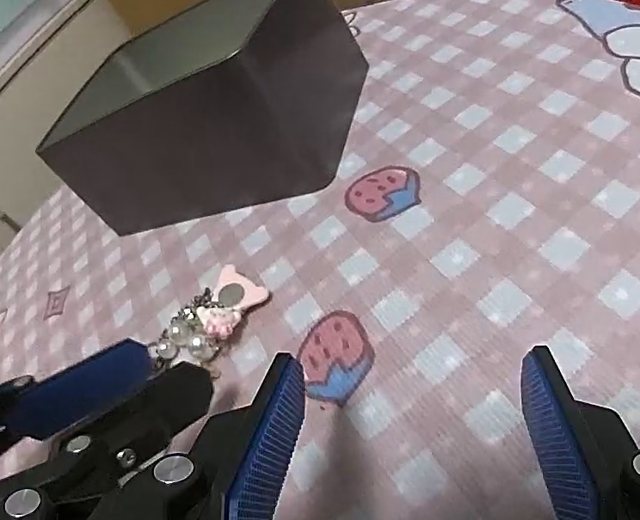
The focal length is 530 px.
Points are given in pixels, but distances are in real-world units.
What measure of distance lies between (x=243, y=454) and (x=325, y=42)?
0.188 m

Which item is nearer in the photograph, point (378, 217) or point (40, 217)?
point (378, 217)

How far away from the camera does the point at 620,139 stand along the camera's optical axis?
0.155 metres

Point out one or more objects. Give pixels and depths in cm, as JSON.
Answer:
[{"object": "pink checked tablecloth", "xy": [589, 227], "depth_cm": 14.3}]

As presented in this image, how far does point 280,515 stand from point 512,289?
94mm

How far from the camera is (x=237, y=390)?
6.91 inches

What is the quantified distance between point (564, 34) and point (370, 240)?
0.424 ft

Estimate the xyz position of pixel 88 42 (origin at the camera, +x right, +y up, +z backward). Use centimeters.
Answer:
(-46.6, 41.0, -90.7)

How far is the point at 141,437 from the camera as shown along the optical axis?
13.5 cm

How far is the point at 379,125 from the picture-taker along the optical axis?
0.225 meters

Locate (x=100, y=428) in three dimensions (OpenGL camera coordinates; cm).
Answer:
(-6.1, -4.5, -13.1)

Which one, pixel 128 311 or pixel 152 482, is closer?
pixel 152 482

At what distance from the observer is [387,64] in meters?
0.254

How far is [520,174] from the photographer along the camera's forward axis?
0.556 feet

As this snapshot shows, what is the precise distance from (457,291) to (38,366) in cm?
22.2

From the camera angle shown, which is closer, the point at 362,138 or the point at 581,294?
the point at 581,294

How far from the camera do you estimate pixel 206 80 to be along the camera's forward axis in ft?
0.595

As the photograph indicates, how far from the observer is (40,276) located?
0.315 metres
